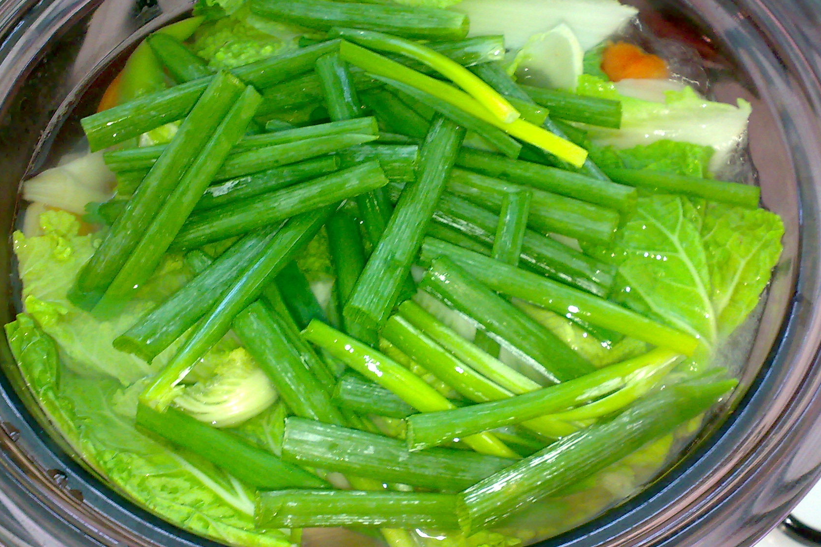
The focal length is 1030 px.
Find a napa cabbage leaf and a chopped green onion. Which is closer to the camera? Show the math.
Napa cabbage leaf: pixel (502, 0), depth: about 32.5 cm
Chopped green onion: pixel (560, 297), depth: about 28.1 cm
Compare the depths: 28.1 < 32.5
Closer: chopped green onion
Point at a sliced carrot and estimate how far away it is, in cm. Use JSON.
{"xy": [632, 63], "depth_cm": 32.8}
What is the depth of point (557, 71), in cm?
32.0
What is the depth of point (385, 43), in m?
0.299
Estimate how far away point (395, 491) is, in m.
0.273
